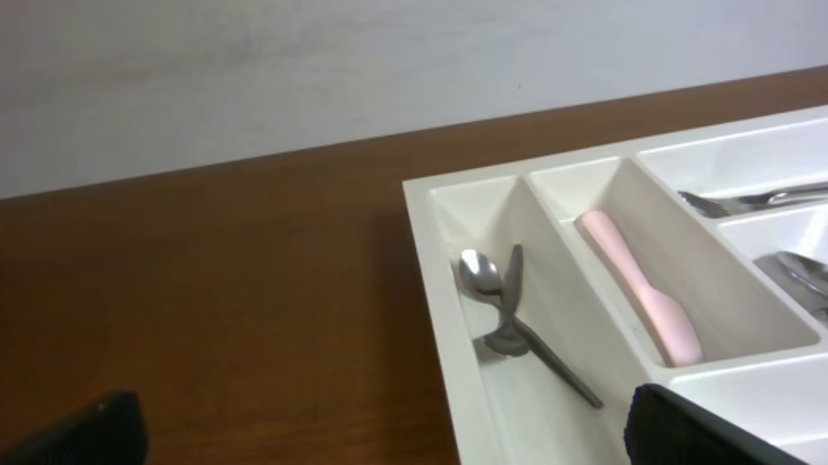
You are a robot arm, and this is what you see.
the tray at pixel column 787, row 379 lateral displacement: right 0.17m
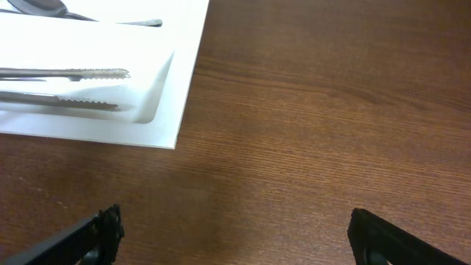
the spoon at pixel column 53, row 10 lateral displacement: left 0.21m
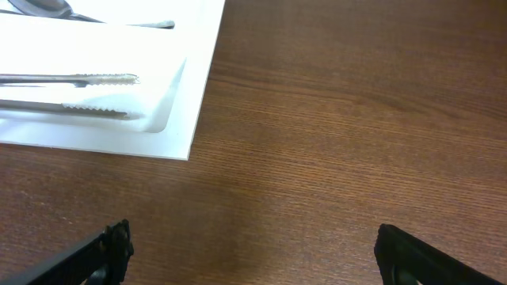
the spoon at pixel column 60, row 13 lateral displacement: left 0.21m
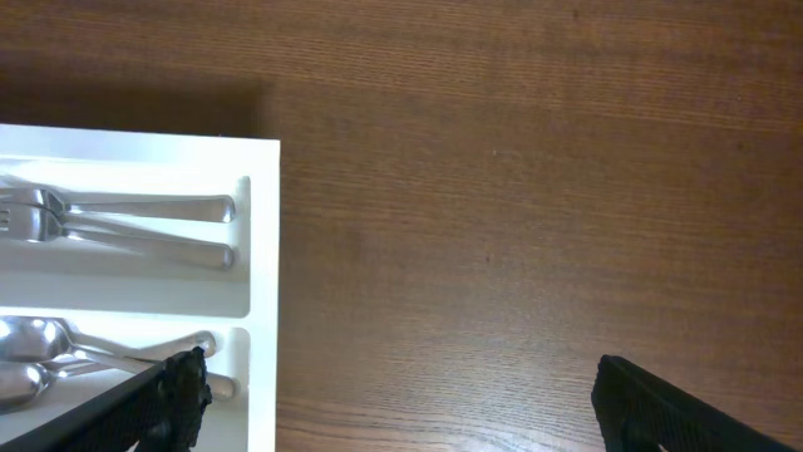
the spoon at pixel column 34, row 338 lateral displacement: left 0.27m
